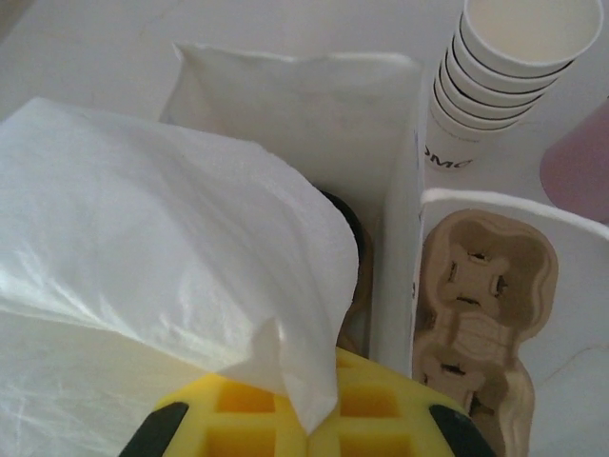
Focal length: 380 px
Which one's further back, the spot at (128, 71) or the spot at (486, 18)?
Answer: the spot at (128, 71)
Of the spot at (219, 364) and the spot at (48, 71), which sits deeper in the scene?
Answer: the spot at (48, 71)
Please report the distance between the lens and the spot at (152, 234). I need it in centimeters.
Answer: 7.1 cm
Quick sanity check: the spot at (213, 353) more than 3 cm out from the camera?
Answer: yep
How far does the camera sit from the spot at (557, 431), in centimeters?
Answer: 34.4 cm
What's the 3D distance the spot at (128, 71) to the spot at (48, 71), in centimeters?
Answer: 11.5 cm
